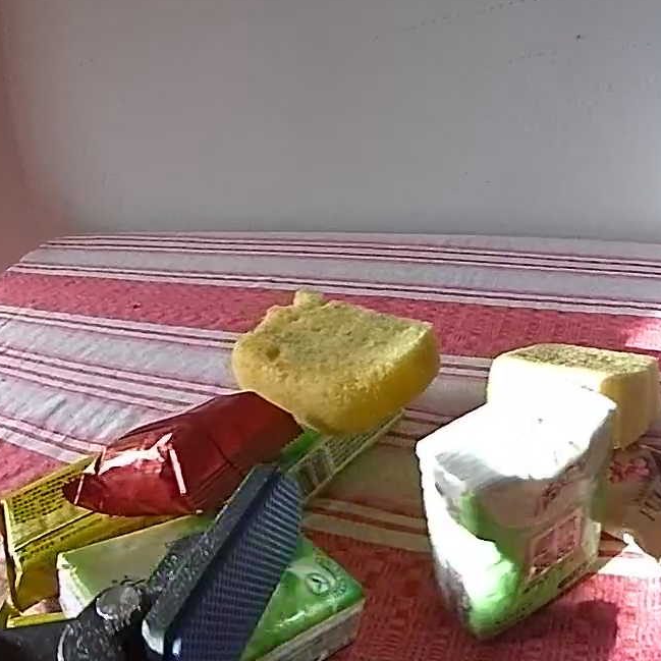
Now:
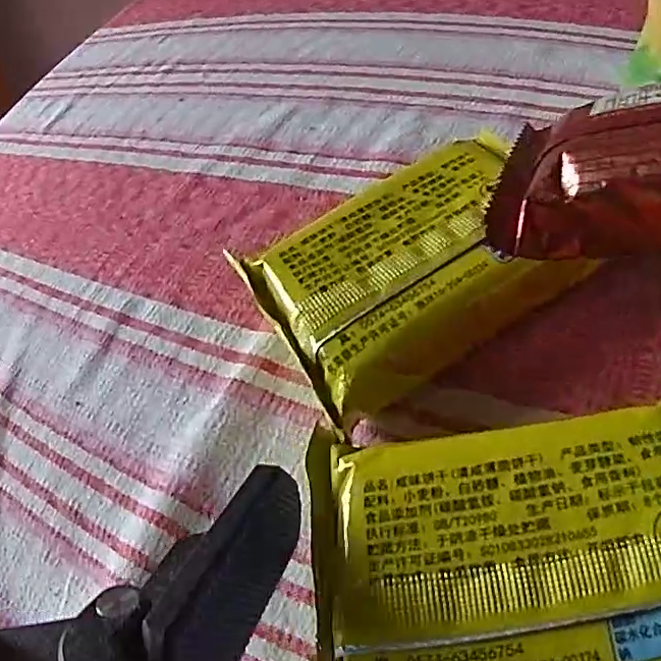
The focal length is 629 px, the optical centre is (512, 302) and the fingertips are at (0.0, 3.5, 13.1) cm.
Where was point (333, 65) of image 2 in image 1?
[97, 367]
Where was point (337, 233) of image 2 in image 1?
[42, 490]
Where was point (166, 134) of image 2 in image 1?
out of view
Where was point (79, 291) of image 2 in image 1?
out of view
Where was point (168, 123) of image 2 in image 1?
out of view
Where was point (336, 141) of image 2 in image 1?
[81, 427]
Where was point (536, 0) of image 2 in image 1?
[247, 314]
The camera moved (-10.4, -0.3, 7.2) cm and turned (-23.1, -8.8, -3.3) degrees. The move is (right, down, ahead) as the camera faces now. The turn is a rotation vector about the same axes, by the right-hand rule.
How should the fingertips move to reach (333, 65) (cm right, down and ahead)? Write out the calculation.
Same point in image 1: (97, 367)
Lens distortion: too large to triangulate
Estimated depth ≈ 22.5 cm
Right of the camera ≈ -7.0 cm
Down from the camera ≈ -9.2 cm
Offset = (right, down, depth) - fingertips = (-7.0, -9.2, 22.5) - (0.0, 3.5, 13.1) = (-7.0, -12.7, 9.4) cm
Would closing now pinch that exact spot? no
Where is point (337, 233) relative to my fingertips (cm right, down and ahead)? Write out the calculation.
Same point in image 1: (42, 490)
Lens distortion: too large to triangulate
Estimated depth ≈ 13.6 cm
Right of the camera = (x - centre x) * depth / focal length = (337 - 512) * 13.6 / 629 = -3.8 cm
Down from the camera = (y - centre y) * depth / focal length = (233 - 302) * 13.6 / 629 = -1.5 cm
Offset = (right, down, depth) - fingertips = (-3.8, -1.5, 13.6) - (0.0, 3.5, 13.1) = (-3.8, -5.0, 0.5) cm
Would closing now pinch that exact spot? no
